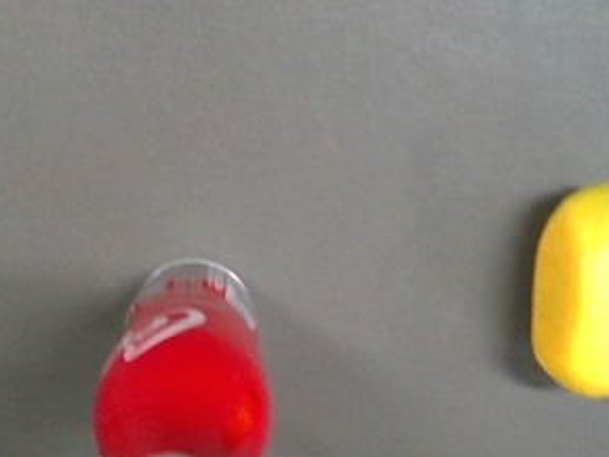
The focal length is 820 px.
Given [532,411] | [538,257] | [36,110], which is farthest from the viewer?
[532,411]

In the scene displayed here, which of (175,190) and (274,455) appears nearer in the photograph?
(175,190)

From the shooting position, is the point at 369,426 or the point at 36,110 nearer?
the point at 36,110

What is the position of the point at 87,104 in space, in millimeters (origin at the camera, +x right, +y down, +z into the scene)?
(-86, -49, 317)

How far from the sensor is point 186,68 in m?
0.320

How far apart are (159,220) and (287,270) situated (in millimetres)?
57

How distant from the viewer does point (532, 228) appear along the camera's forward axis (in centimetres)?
34.7

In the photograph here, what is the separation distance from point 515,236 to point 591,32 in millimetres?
83

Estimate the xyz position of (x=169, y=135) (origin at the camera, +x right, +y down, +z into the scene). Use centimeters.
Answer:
(-5.4, -3.7, 32.3)

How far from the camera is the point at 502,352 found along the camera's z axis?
354 millimetres

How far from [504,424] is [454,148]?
12.1 centimetres

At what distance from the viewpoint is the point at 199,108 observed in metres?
0.322

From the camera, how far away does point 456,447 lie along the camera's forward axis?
0.359 m

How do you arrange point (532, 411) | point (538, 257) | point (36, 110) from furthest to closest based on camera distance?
point (532, 411) > point (538, 257) > point (36, 110)

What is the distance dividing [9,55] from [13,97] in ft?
0.053

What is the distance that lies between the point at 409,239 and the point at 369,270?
0.021m

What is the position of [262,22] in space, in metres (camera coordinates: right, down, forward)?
(-0.017, -0.079, 0.321)

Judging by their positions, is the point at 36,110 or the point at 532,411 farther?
the point at 532,411

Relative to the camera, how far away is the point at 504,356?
0.355 m

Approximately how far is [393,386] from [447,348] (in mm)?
28

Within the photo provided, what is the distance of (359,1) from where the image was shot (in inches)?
12.77

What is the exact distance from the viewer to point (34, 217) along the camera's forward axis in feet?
1.051

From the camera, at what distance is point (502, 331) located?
35.3 centimetres
